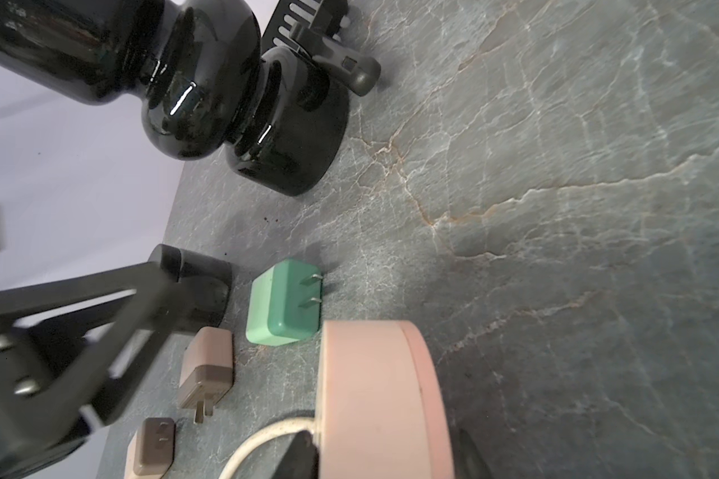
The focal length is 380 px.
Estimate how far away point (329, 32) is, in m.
0.314
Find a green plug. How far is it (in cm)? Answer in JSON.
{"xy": [286, 291], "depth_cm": 21.5}
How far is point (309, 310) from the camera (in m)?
0.221
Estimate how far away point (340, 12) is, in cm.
31.2
